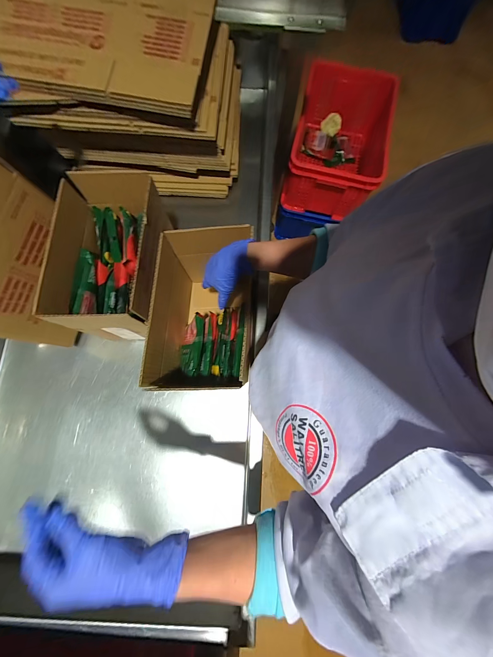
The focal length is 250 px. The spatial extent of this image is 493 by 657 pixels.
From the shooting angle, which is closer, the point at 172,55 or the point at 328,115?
the point at 172,55

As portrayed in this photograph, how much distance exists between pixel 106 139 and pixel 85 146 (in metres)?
0.080

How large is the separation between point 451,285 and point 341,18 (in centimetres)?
83.3

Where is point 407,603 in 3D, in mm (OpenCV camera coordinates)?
(91, 155, 143)

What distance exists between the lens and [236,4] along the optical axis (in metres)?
0.570

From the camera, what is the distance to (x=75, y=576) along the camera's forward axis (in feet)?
0.773

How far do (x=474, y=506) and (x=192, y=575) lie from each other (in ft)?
0.902

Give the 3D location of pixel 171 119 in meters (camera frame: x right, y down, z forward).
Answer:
(-0.146, -0.409, 0.499)

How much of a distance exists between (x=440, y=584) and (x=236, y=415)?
20.20 inches

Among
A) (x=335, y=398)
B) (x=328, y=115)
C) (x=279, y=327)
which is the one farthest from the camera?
(x=328, y=115)

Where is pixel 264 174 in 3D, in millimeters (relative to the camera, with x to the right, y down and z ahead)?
(77, -662, 1097)

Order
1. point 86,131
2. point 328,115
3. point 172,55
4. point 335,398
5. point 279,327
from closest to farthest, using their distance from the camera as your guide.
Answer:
point 335,398 → point 279,327 → point 172,55 → point 86,131 → point 328,115

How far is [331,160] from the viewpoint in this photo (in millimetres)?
1203

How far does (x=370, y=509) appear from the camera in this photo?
17.3cm

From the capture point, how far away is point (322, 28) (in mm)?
603

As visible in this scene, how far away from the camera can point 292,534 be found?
0.279 metres

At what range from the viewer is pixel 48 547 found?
0.247 m

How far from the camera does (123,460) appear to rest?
0.590m

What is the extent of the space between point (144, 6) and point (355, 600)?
0.886m

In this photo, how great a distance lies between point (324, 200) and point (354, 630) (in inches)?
47.60

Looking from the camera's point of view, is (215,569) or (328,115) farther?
(328,115)

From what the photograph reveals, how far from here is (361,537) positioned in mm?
173

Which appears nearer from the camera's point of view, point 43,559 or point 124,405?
point 43,559
